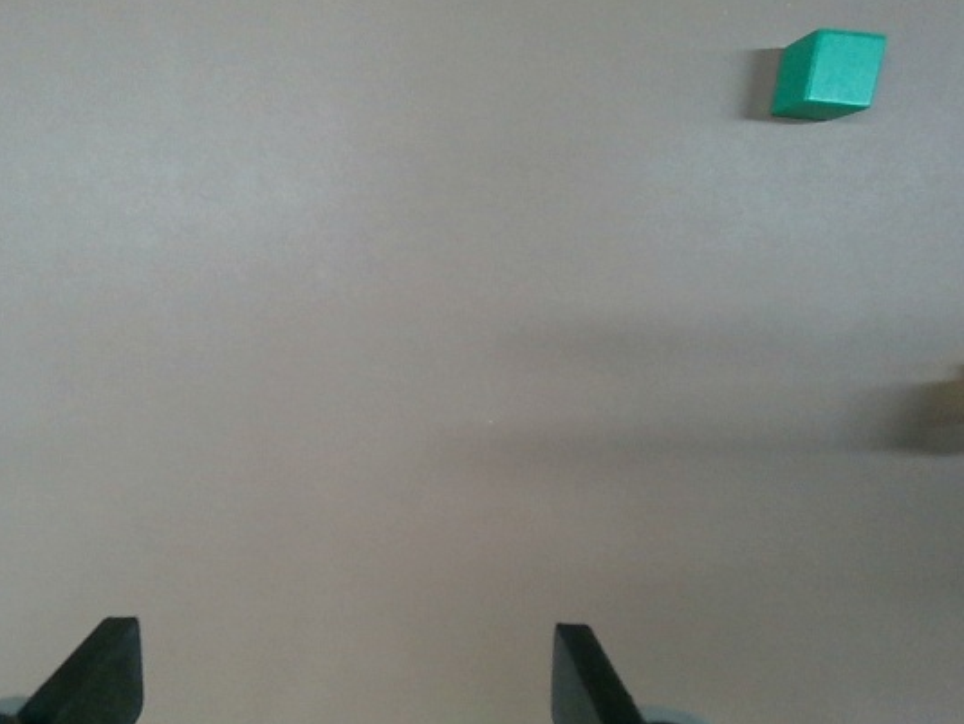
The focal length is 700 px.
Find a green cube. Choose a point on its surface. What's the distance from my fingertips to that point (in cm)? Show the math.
Where the fingertips would meet: at (347, 665), depth ≈ 16.4 cm
Green cube: at (829, 69), depth ≈ 49.6 cm
Forward = object depth − fingertip depth = 49.6 − 16.4 = 33.2 cm
Right of the fingertips ≈ 32.4 cm
Down from the fingertips ≈ -30.0 cm
Straight-line distance = √(forward² + right² + down²) = √(33.2² + 32.4² + (-30.0)²) = 55.2 cm
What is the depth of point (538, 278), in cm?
58.1
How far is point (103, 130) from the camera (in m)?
0.569
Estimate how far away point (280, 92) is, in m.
0.558
